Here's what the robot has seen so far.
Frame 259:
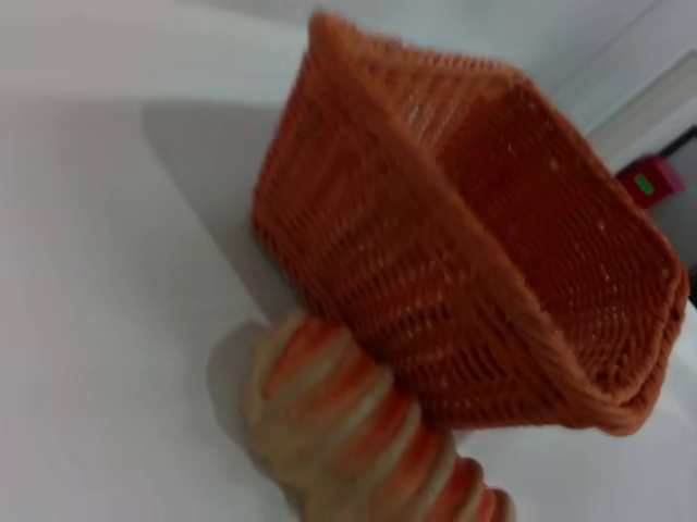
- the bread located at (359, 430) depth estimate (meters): 0.240
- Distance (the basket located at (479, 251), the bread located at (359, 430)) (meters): 0.077
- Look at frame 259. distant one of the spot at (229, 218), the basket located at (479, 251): spot at (229, 218)
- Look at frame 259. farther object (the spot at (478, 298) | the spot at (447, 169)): spot at (447, 169)
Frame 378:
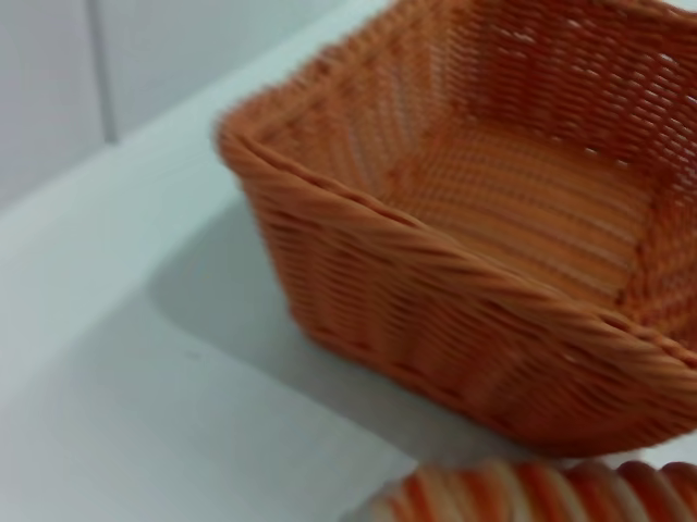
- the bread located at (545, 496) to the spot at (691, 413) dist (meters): 0.051
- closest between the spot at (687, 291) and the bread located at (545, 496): bread located at (545, 496)
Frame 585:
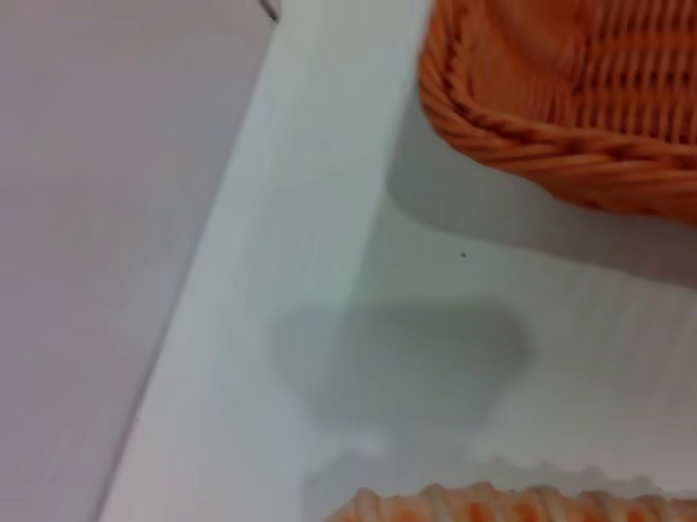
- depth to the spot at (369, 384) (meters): 0.276
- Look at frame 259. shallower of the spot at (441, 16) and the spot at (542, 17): spot at (441, 16)
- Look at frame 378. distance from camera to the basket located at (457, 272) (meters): 0.186
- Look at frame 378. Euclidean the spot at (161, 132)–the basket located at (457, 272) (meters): 0.251
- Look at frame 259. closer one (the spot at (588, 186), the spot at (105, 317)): spot at (105, 317)
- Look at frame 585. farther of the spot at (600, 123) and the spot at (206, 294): spot at (206, 294)
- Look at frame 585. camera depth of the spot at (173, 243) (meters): 0.306
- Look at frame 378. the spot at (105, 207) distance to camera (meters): 0.330
